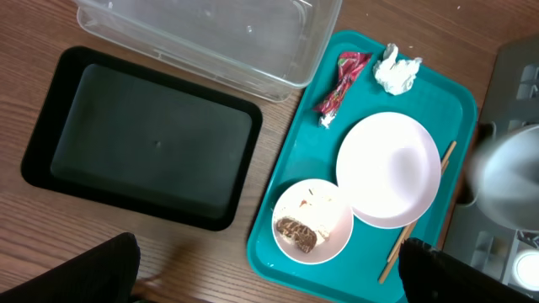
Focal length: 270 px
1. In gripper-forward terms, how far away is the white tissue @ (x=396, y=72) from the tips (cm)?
37.0 centimeters
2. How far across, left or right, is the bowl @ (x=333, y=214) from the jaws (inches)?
right by 3.8 inches
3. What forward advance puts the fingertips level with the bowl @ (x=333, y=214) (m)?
0.261 meters
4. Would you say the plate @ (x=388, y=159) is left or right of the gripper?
right
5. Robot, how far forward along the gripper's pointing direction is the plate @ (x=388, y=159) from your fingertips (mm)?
333 millimeters
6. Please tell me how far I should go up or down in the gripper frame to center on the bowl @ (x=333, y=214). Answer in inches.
down by 7.7 inches
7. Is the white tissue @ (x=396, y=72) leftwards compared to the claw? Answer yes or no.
no
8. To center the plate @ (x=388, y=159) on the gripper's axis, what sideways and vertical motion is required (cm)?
right by 19.7 centimeters, down by 13.9 centimeters
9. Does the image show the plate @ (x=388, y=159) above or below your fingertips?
above
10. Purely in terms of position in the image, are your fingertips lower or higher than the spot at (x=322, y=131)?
lower
